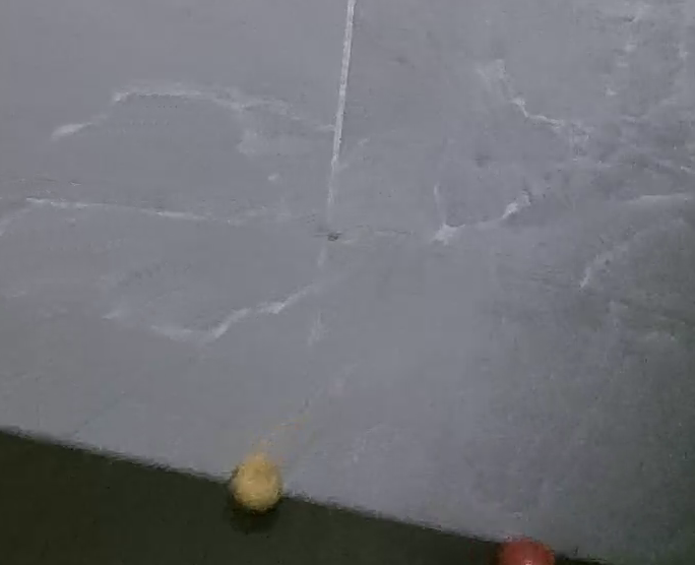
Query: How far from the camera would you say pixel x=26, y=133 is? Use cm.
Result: 31.7 cm
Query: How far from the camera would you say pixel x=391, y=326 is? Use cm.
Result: 34.0 cm
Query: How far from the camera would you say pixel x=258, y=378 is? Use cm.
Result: 35.9 cm
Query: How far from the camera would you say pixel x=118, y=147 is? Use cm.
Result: 31.7 cm
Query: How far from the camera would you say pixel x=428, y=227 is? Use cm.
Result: 31.7 cm
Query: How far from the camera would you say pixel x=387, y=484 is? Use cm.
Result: 37.6 cm
